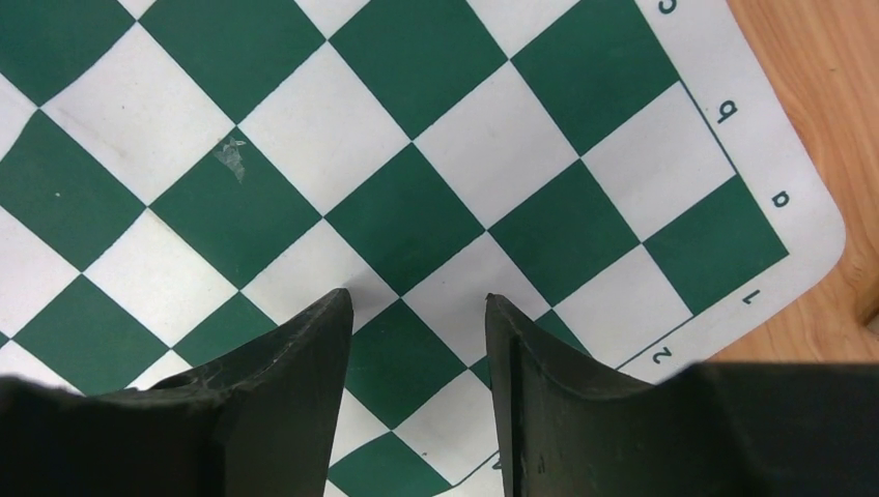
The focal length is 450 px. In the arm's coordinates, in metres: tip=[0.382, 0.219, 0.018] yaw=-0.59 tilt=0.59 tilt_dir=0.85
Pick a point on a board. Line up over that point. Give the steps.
Board: at (425, 152)
Spot straight below the gripper: (417, 298)
Gap right in the image ≈ 0.003 m
Gap up in the image ≈ 0.048 m
Image right, in the arm's axes = (cos(yaw), sin(yaw)) = (cos(-0.59), sin(-0.59)) = (0.831, -0.556)
Image up, in the arm's axes = (-sin(yaw), cos(yaw)) = (0.556, 0.831)
Move = gap right · image right + gap up · image up = 0.003 · (0.831, -0.556) + 0.048 · (0.556, 0.831) = (0.029, 0.038) m
Target = tip + move = (0.382, 0.219) + (0.029, 0.038) = (0.411, 0.257) m
Length of the move = √(0.029² + 0.038²) = 0.048 m
Lined up to begin with (within 0.02 m)? 0.048 ≥ 0.02, so no
